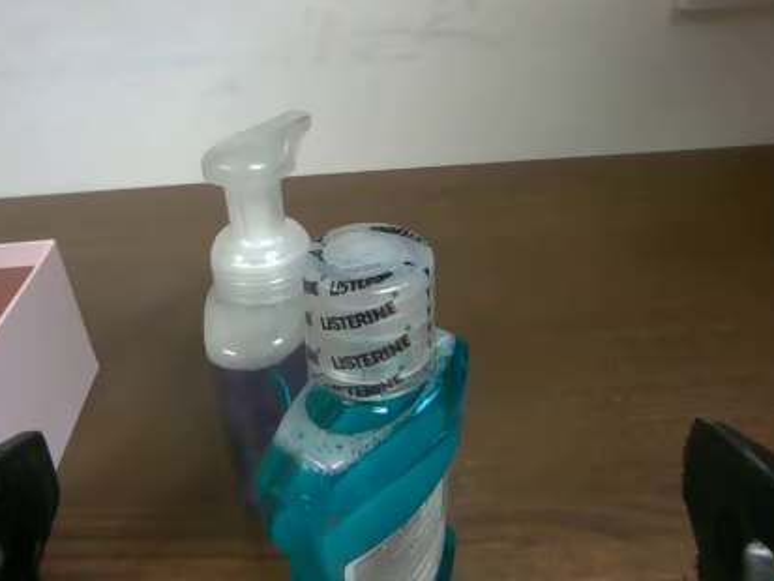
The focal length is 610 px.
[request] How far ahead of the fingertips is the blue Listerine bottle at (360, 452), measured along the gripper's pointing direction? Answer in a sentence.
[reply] Along the tool axis, the blue Listerine bottle at (360, 452) sits beyond the tool tip by 0.039m.
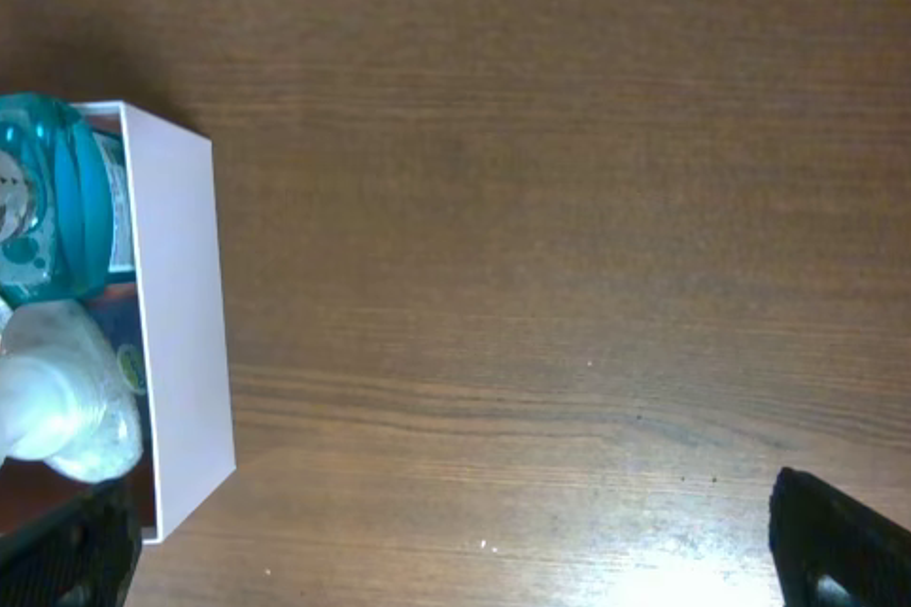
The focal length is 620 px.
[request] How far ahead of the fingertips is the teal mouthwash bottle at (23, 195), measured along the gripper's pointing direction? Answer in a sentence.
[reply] Along the tool axis, the teal mouthwash bottle at (23, 195) sits beyond the tool tip by 0.124m.
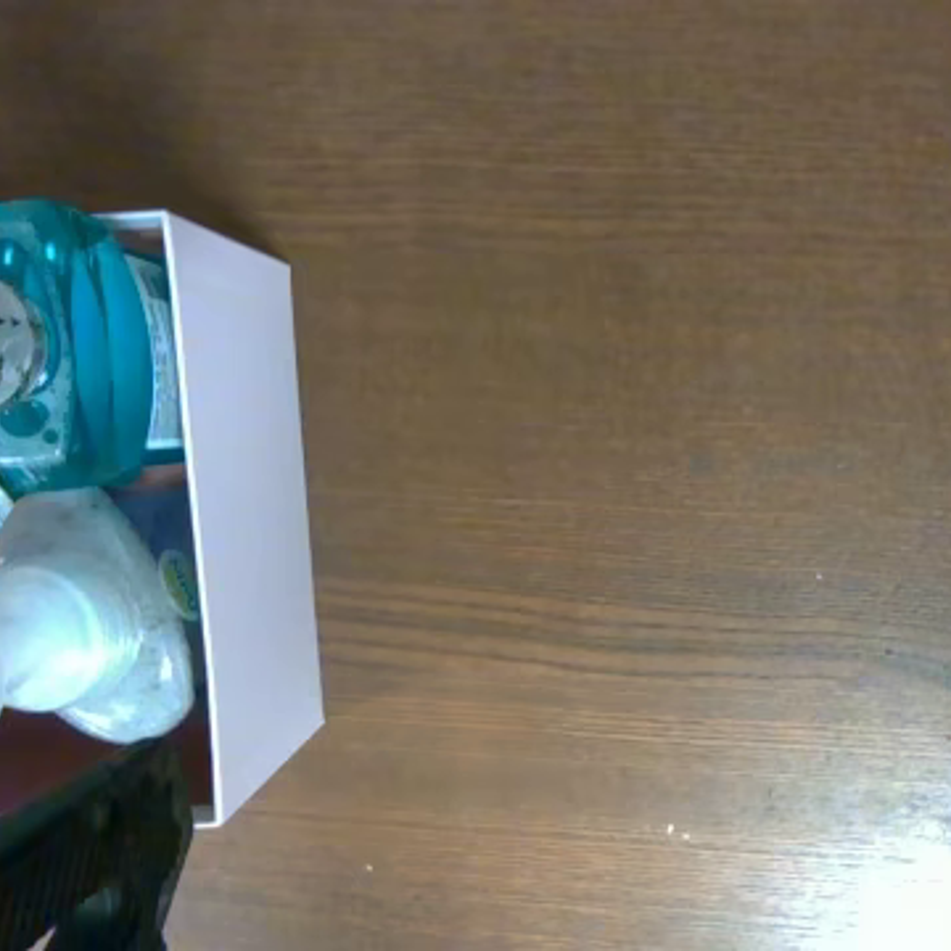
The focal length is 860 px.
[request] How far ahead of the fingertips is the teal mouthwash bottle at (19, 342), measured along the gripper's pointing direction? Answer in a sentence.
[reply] Along the tool axis, the teal mouthwash bottle at (19, 342) sits beyond the tool tip by 0.122m.
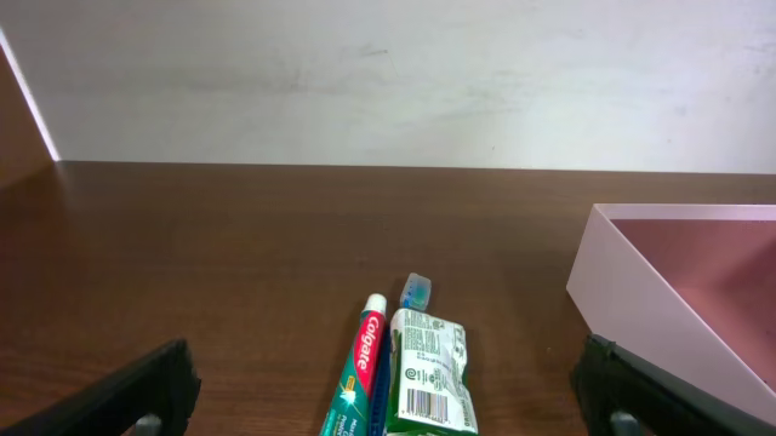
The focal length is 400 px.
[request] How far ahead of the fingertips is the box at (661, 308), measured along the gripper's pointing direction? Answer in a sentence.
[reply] Along the tool axis, the box at (661, 308) sits beyond the tool tip by 0.127m.
